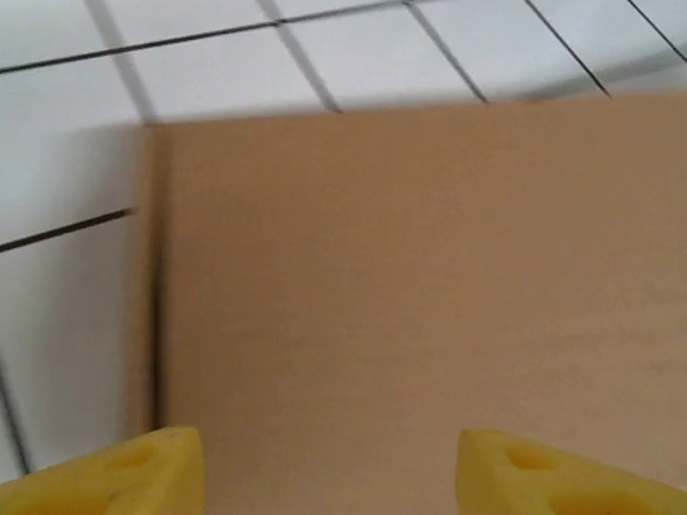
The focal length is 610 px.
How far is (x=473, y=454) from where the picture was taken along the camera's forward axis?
8.6 cm

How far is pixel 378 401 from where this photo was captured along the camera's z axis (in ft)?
0.65

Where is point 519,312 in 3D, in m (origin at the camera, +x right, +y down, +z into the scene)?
(0.062, 0.019, 0.218)

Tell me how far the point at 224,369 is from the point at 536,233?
4.96 inches

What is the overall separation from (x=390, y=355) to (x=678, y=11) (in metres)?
0.46

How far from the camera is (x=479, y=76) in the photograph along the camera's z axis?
1.294 feet

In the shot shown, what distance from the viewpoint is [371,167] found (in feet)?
0.79

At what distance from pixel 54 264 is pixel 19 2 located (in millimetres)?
165

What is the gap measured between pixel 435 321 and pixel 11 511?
16.2 centimetres

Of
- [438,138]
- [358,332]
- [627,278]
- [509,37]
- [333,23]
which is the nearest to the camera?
[358,332]

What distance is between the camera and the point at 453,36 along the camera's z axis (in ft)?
1.34

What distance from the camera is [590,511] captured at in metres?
0.07

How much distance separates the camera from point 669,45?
471mm

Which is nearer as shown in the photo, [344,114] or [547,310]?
[547,310]

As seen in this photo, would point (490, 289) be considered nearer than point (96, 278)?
Yes

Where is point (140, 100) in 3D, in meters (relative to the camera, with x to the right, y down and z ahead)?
(-0.106, -0.082, 0.313)

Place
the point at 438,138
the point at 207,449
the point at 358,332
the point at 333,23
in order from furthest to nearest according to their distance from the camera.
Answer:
the point at 333,23 > the point at 438,138 > the point at 358,332 > the point at 207,449

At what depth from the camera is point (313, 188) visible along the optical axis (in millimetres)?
233

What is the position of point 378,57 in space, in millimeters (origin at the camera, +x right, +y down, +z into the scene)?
(22, -124, 377)

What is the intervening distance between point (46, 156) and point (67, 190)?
22 mm

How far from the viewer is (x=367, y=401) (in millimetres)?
197

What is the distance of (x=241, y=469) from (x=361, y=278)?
75mm
